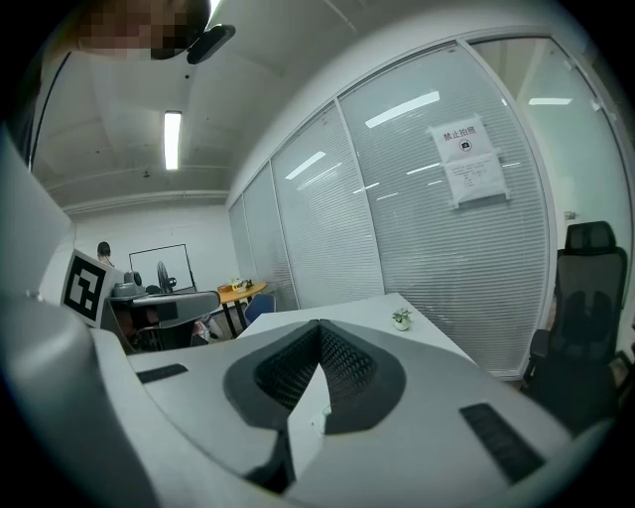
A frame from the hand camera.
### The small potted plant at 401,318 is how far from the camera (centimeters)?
Around 55.7 centimeters.

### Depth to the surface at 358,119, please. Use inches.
Around 36.8 inches.

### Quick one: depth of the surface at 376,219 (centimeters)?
Around 102.1 centimeters.

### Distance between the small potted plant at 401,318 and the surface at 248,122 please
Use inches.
Around 142.0 inches.

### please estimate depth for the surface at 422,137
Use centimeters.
Around 69.2 centimeters.

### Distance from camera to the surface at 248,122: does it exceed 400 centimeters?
No.

